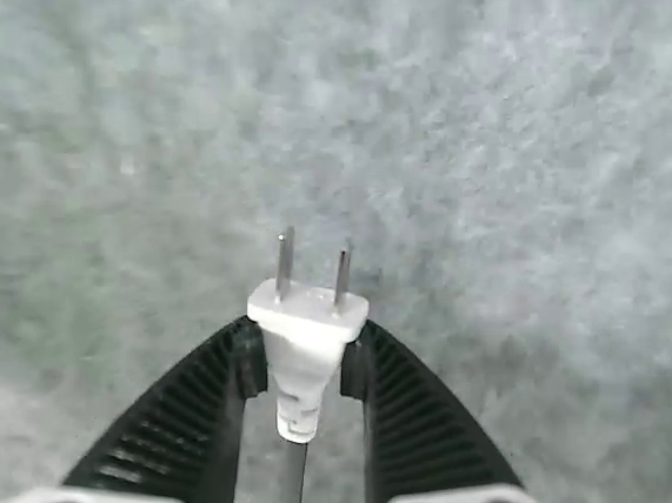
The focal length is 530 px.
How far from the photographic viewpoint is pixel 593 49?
0.355 ft

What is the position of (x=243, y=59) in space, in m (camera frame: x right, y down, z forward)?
(-0.021, -0.044, 0.122)

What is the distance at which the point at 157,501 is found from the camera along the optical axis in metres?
0.075

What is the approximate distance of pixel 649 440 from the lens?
0.151m

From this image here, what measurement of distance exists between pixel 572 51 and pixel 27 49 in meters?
0.126

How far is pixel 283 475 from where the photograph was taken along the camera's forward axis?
0.615 feet

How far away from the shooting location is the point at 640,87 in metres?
0.110

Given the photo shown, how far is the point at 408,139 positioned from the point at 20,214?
11.5cm

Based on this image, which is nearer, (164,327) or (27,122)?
(27,122)

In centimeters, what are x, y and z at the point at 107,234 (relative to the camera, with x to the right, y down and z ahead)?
(-6.6, -0.5, 15.3)

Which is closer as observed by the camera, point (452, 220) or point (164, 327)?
point (452, 220)

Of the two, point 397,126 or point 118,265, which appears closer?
point 397,126

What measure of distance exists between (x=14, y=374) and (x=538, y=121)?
189 millimetres

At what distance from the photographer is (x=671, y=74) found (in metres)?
0.108

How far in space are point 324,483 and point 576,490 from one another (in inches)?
3.12

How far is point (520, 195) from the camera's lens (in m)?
0.125

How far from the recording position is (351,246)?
14.0cm

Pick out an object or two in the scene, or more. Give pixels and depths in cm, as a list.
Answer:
- two-prong plug [307, 317]: 12.3 cm
